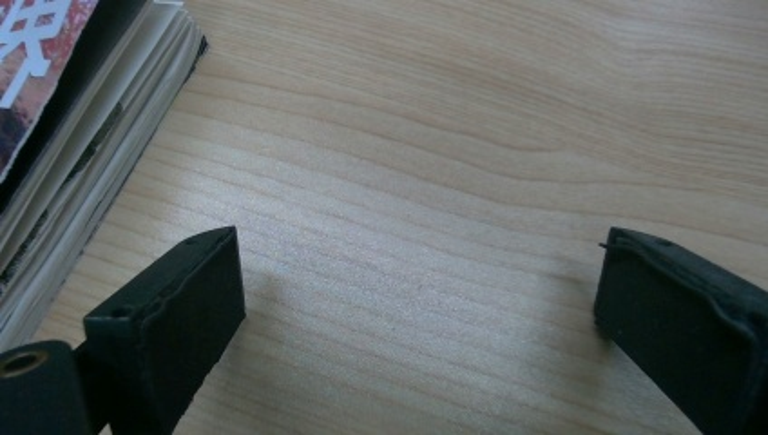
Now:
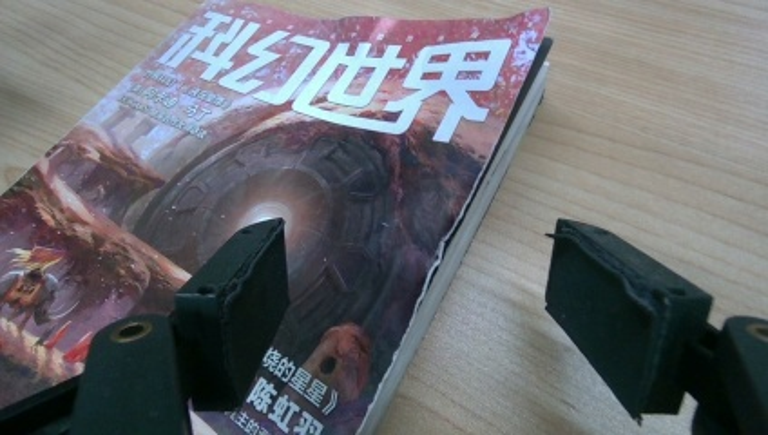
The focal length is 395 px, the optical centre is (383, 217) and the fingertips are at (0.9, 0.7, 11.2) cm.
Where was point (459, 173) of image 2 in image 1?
[7, 145]
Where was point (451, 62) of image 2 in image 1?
[36, 5]
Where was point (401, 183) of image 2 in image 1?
out of view
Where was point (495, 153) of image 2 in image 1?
[52, 115]
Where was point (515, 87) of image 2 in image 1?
[76, 30]
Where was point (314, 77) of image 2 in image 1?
out of view
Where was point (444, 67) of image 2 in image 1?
[29, 13]
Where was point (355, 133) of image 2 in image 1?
out of view
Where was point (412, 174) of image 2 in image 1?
out of view
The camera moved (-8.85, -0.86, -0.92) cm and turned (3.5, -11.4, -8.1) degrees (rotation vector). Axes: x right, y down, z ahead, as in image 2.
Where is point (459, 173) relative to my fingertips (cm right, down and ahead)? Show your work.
In image 1: (7, 145)
Lens distortion: small
Corrected for the turn = (7, 145) rotated by (-3.5, 11.4, 8.1) degrees = (147, 139)
Parallax in x = 147 - 459 = -312 px
Pixels from centre = 147 - 383 = -236 px
Depth = (focal length * move right - pixels from centre * move ahead) / parallax = (395 * (-8.85) - (-236) * (-0.92)) / (-312) = (-3495.75 - 217.12) / (-312) = -3712.87 / (-312) = 11.9 cm
Right of the camera = (x - centre x) * depth / focal length = (459 - 383) * 11.9 / 395 = 2.3 cm
Down from the camera = (y - centre y) * depth / focal length = (173 - 217) * 11.9 / 395 = -1.3 cm
Offset = (right, down, depth) - fingertips = (2.3, -1.3, 11.9) - (0.9, 0.7, 11.2) = (1.4, -2.0, 0.7) cm
Between the fingers? maybe
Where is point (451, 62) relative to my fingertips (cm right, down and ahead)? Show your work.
In image 1: (36, 5)
Lens distortion: small
Corrected for the turn = (36, 5) rotated by (-3.5, 11.4, 8.1) degrees = (188, 25)
Parallax in x = 188 - 451 = -263 px
Pixels from centre = 188 - 383 = -195 px
Depth = (focal length * move right - pixels from centre * move ahead) / parallax = (395 * (-8.85) - (-195) * (-0.92)) / (-263) = (-3495.75 - 179.4) / (-263) = -3675.15 / (-263) = 14.0 cm
Right of the camera = (x - centre x) * depth / focal length = (451 - 383) * 14.0 / 395 = 2.4 cm
Down from the camera = (y - centre y) * depth / focal length = (62 - 217) * 14.0 / 395 = -5.5 cm
Offset = (right, down, depth) - fingertips = (2.4, -5.5, 14.0) - (0.9, 0.7, 11.2) = (1.5, -6.2, 2.8) cm
Between the fingers? no
